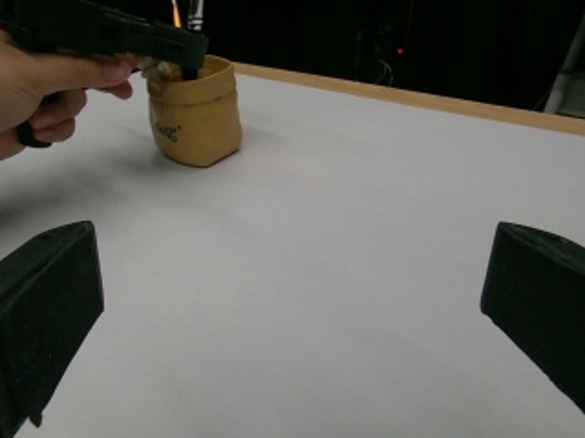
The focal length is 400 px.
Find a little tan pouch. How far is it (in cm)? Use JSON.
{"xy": [194, 114], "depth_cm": 32.0}
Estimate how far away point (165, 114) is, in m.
0.33
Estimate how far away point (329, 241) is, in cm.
25.3
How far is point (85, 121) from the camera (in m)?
0.47
